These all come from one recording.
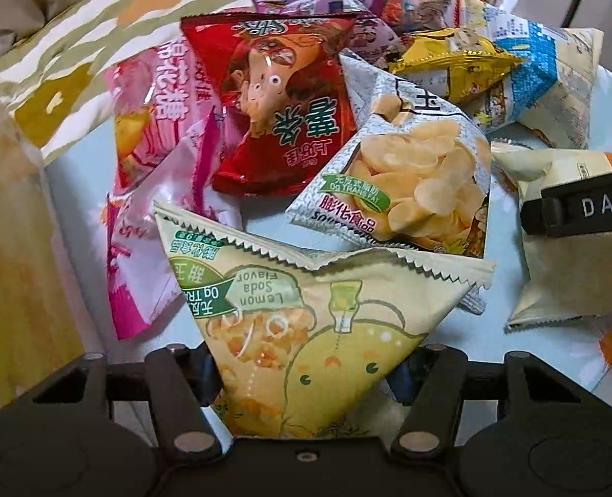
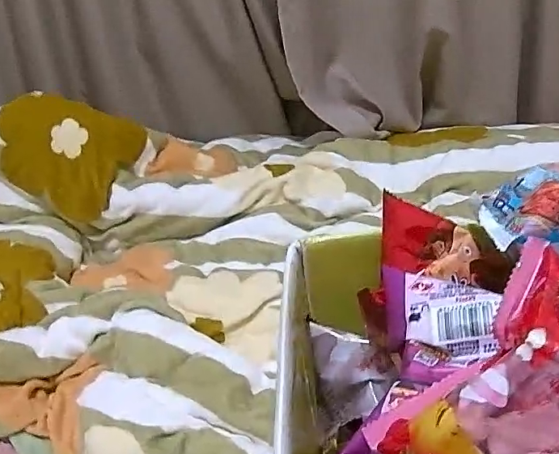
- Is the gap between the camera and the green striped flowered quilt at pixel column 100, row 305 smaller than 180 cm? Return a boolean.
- true
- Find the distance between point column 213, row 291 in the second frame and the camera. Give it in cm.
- 89.1 cm
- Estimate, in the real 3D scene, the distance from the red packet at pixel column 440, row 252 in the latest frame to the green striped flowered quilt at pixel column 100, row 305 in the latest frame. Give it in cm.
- 59.8 cm
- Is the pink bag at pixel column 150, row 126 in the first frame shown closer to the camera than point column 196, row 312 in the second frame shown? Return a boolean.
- true
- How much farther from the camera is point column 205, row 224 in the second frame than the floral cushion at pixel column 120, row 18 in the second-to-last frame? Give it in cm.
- 35.9 cm
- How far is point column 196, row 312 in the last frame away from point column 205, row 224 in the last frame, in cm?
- 25.4 cm
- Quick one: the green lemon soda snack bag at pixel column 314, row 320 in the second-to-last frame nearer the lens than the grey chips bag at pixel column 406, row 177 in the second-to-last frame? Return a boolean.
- true
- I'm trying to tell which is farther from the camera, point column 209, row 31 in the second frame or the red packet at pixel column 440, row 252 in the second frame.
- point column 209, row 31 in the second frame
